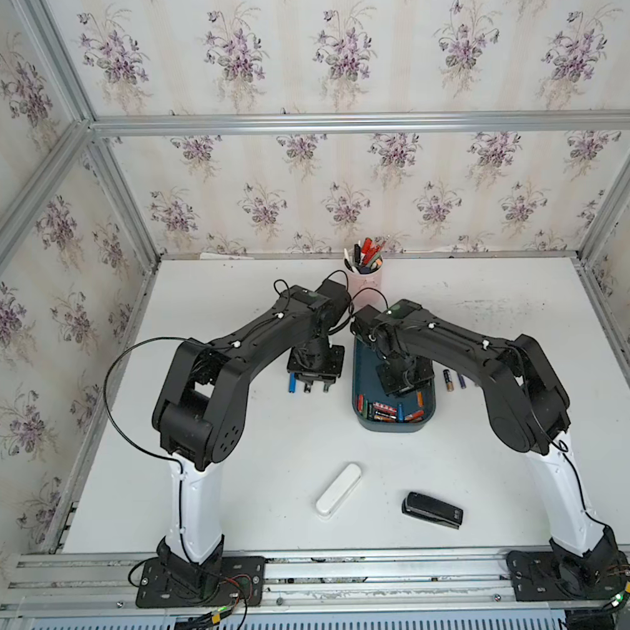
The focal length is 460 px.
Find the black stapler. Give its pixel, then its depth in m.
(415, 504), 0.791 m
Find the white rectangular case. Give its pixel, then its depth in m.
(328, 501), 0.796 m
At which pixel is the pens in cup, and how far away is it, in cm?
(366, 258), 109.1 cm
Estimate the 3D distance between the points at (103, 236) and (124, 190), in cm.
12.0
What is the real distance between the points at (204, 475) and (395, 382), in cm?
41.8
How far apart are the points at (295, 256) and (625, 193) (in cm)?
84.1
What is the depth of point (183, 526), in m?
0.603
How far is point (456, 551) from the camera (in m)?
0.790
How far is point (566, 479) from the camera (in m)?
0.607
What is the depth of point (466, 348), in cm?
62.1
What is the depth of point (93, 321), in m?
1.013
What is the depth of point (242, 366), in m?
0.528
